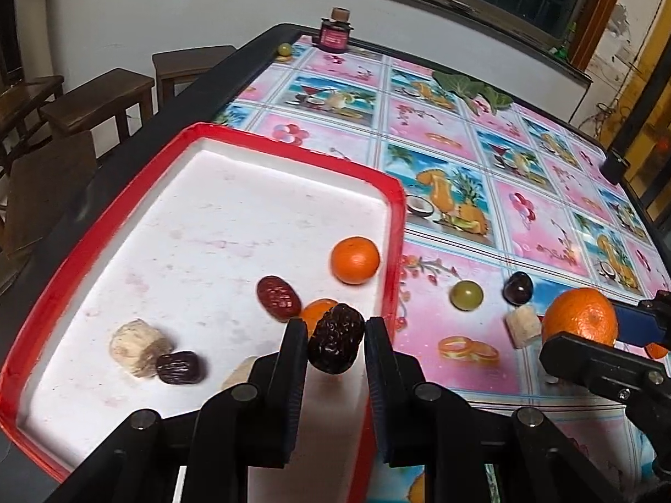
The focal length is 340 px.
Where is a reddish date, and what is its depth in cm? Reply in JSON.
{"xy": [276, 296], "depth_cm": 20.3}
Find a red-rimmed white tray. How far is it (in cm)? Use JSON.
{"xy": [227, 209], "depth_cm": 26.4}
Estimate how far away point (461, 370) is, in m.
0.218
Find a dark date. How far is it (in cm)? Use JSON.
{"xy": [179, 367], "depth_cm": 15.9}
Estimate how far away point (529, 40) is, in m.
1.123
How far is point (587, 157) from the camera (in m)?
0.601
